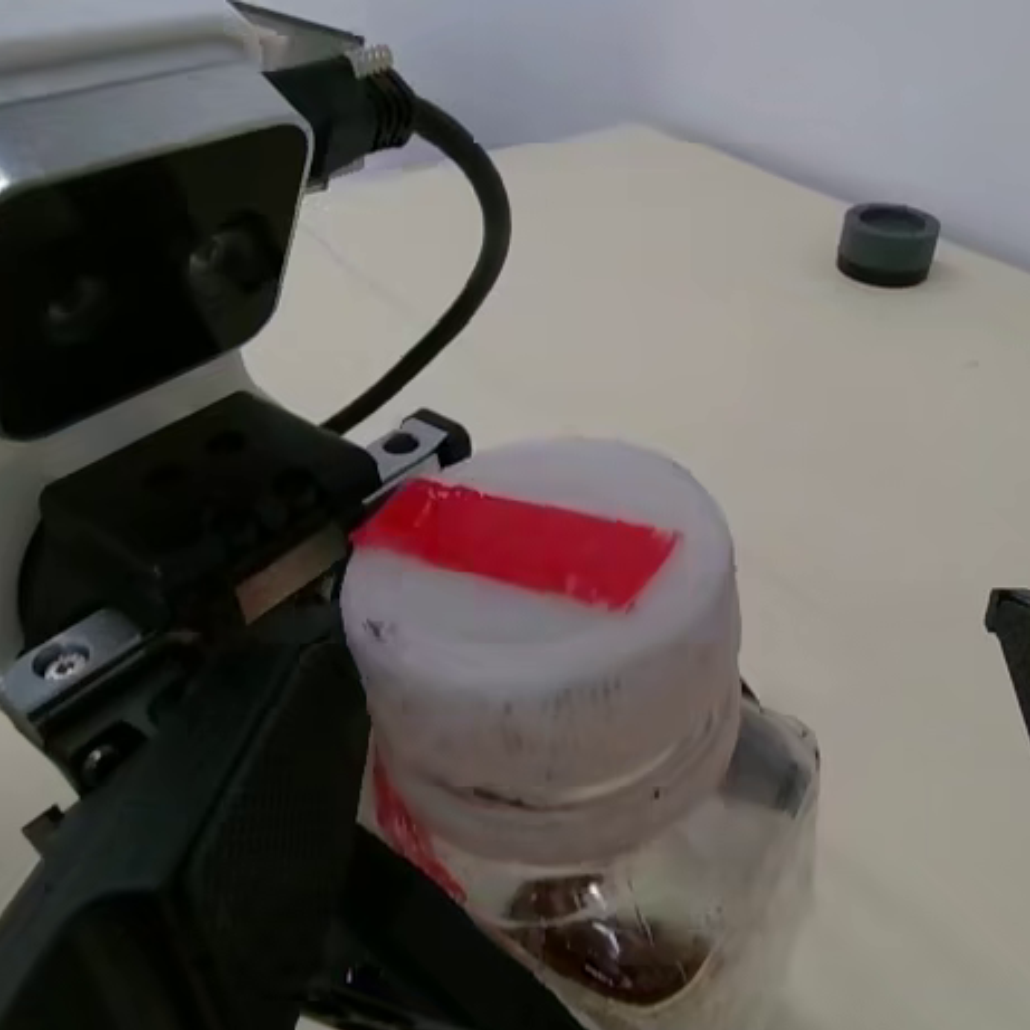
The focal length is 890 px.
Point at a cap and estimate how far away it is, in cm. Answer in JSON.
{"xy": [544, 615], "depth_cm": 8.8}
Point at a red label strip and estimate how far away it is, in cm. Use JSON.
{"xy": [595, 559], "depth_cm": 9.3}
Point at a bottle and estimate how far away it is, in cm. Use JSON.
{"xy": [579, 771], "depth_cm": 9.0}
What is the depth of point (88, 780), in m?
0.115
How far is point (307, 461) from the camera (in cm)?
13.9
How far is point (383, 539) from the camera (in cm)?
10.1
